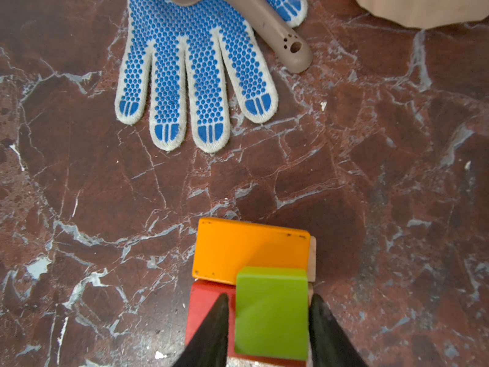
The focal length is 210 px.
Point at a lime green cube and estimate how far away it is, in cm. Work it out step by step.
Location: (271, 289)
Edge pixels: (235, 312), (307, 314)
Size in the image = √((307 − 235)² + (314 − 312)²) = 72 px
True size ≈ 3.0 cm
Distance = focal length × true size / size in the image = 210 × 3.0 / 72 = 8.8 cm
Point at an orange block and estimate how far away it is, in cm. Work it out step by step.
Location: (234, 245)
Edge pixels: (195, 247), (308, 262)
Size in the image = √((308 − 195)² + (262 − 247)²) = 114 px
True size ≈ 5.7 cm
Distance = focal length × true size / size in the image = 210 × 5.7 / 114 = 10.5 cm
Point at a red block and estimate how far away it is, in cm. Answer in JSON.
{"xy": [205, 291], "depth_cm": 10.4}
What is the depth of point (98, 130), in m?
0.172
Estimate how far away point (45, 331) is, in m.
0.159
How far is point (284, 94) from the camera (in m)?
0.157
